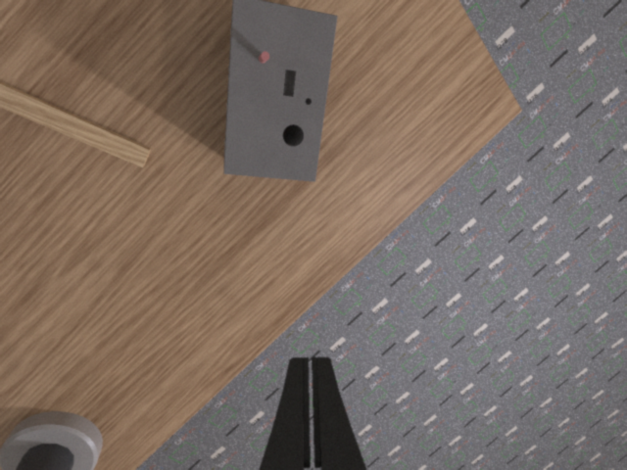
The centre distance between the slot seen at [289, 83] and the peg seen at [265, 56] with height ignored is 23 mm.
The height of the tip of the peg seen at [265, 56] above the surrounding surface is 21 mm.
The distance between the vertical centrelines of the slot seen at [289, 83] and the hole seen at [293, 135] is 35 mm.
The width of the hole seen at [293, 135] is 16 mm.
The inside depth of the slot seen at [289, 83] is 7 mm.
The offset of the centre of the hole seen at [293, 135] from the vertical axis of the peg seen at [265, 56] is 54 mm.
